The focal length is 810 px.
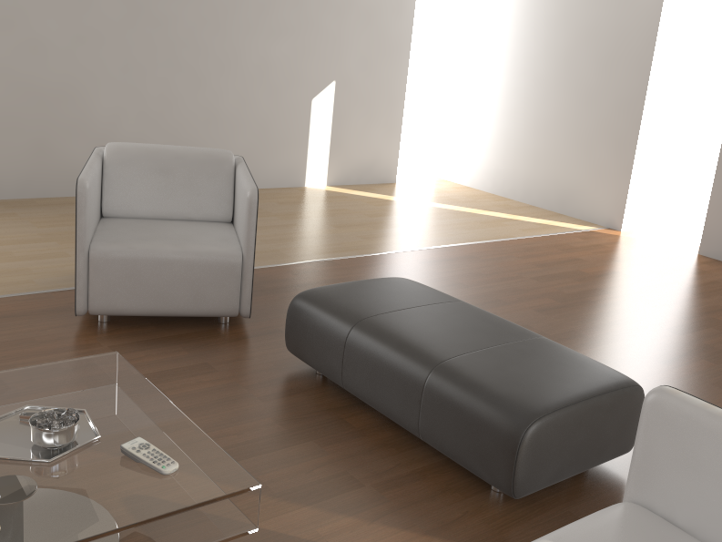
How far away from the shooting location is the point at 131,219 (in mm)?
3979

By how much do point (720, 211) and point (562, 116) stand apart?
1673mm

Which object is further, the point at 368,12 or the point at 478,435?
the point at 368,12

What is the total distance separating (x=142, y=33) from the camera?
5873 millimetres

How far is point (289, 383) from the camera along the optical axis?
3221 mm

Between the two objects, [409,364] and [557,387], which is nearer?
[557,387]

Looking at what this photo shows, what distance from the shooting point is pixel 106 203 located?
3.96 m

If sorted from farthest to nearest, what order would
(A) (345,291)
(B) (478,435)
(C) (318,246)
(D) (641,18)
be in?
(D) (641,18) > (C) (318,246) > (A) (345,291) > (B) (478,435)

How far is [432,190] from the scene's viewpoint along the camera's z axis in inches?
298

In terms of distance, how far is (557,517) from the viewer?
2.48 m

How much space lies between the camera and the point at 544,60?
7.09 m

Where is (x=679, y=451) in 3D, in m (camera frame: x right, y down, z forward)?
(0.71, 0.40, 1.79)

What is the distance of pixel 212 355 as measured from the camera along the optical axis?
341 cm

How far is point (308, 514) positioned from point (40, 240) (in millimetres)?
3068

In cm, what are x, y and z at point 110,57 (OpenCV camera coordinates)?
(-179, -152, 579)

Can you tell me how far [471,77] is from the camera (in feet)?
25.6

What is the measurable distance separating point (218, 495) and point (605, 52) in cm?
574

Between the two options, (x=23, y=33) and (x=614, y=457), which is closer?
(x=614, y=457)

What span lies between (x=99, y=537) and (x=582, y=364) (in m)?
1.70

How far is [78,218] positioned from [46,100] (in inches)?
103

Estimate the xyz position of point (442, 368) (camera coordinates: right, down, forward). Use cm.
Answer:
(27, 32, 267)

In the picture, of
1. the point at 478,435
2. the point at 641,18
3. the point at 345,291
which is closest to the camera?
the point at 478,435

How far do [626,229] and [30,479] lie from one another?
5.71m
